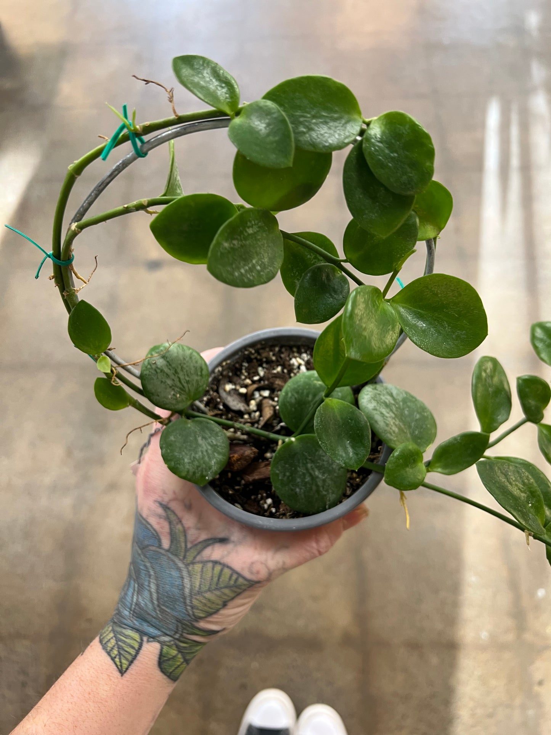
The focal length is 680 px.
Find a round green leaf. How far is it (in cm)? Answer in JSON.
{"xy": [441, 314], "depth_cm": 28.5}
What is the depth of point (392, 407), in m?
0.38
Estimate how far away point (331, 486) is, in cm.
38.4
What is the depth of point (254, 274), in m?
0.26
